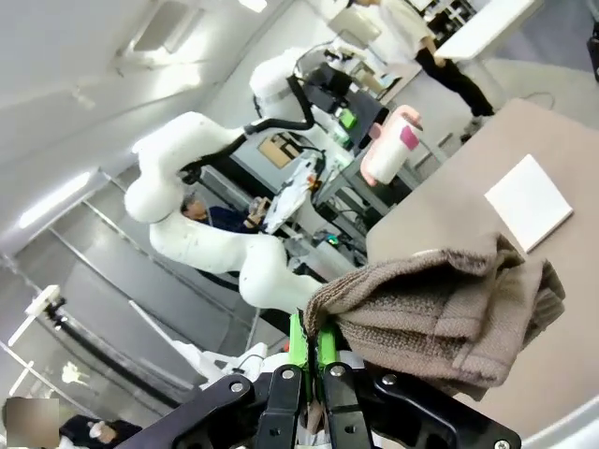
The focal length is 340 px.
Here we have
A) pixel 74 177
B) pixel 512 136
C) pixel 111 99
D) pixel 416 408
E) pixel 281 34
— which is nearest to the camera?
pixel 416 408

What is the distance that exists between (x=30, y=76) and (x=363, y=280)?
220.6cm

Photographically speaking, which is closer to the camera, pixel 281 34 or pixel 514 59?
pixel 514 59

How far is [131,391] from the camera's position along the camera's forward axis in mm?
2639

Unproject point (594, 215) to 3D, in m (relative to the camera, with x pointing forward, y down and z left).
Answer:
(0.371, -0.025, -0.437)

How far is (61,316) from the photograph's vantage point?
496mm

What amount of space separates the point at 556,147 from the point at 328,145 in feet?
5.439

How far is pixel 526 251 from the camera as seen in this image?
0.451 metres

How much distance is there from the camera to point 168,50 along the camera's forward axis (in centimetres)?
281.1

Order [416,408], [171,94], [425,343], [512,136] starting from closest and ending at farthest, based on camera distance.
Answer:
[416,408], [425,343], [512,136], [171,94]

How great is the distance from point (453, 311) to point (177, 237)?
0.692m

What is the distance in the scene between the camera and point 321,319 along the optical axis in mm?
130

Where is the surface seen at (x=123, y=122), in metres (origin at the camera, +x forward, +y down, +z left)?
(3.112, -1.150, 1.834)

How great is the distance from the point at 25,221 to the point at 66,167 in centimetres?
62.5

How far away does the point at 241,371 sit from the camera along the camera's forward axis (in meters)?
1.086

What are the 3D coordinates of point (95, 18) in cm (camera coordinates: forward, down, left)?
(154.7, -132.6, 125.8)

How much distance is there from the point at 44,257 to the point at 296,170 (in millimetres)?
2481

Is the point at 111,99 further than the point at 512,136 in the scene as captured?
Yes

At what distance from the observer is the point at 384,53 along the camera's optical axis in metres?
5.064

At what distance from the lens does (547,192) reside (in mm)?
434

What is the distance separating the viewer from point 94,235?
3.085 m

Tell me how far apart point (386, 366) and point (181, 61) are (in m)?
3.936

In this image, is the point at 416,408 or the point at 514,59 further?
the point at 514,59
